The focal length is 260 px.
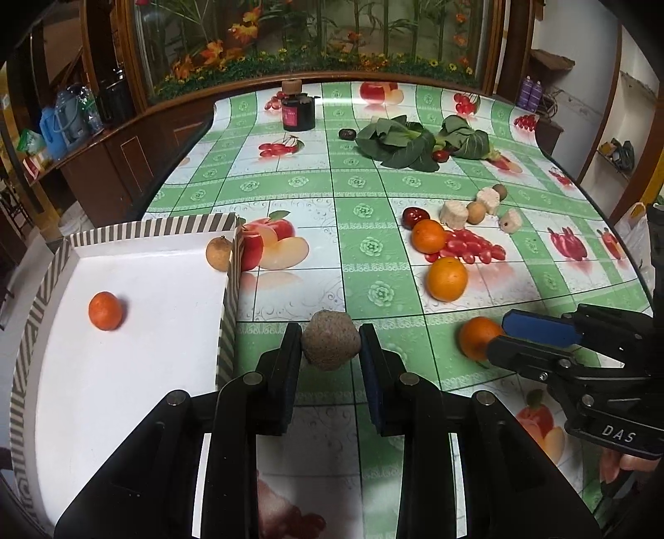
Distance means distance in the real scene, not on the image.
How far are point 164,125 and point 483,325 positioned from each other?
4.604 ft

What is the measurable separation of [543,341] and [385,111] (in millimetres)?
485

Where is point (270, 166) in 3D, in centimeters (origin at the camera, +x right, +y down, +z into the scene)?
(-7.7, -13.7, 31.0)

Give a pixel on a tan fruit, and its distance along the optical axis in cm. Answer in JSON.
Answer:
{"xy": [219, 253], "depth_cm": 18.6}

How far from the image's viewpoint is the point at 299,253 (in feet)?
0.71

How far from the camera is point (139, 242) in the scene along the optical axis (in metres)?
0.20

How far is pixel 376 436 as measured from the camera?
0.13 m

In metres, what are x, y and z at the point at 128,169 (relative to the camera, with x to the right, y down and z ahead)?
(-1.032, -0.521, 0.937)

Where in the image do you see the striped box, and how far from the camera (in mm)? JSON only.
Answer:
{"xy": [233, 286], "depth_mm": 167}

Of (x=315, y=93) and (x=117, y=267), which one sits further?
(x=315, y=93)

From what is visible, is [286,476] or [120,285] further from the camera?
[120,285]

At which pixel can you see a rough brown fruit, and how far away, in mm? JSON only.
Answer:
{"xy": [331, 344], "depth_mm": 110}

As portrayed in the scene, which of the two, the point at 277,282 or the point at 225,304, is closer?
the point at 225,304

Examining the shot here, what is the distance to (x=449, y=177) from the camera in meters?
0.30

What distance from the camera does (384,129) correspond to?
299mm

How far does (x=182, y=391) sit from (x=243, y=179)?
0.28 m

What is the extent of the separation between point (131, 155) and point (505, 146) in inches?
59.08

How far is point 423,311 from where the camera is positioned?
18.3cm

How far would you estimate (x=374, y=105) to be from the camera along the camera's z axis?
43.5 cm

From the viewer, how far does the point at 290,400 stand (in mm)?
80
